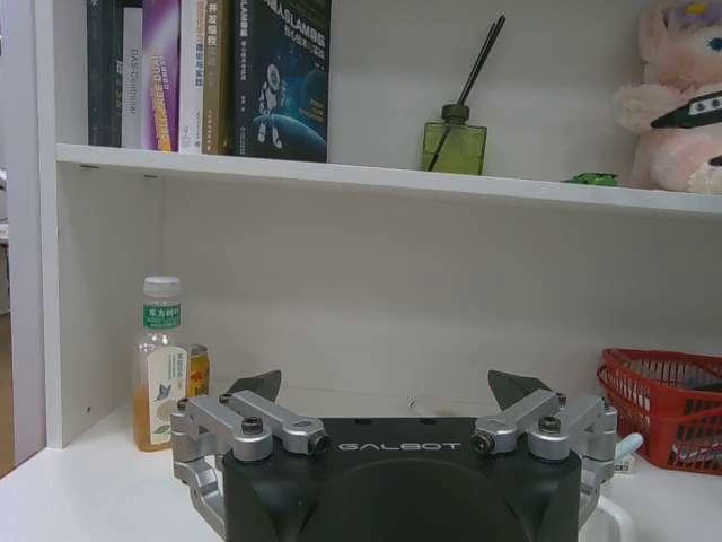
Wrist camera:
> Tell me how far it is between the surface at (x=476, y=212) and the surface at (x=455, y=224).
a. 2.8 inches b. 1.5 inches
b. 1.5 inches
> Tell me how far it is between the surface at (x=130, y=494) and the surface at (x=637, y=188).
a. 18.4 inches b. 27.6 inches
b. 27.6 inches
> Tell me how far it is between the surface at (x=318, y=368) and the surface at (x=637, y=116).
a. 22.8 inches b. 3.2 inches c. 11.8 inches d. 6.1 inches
a. 22.8 inches
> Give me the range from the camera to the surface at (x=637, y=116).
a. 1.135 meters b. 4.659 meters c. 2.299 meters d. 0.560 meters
d. 0.560 meters
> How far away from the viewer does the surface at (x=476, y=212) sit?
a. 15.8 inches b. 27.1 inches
b. 27.1 inches
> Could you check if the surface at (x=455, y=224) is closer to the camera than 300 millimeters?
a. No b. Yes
a. No
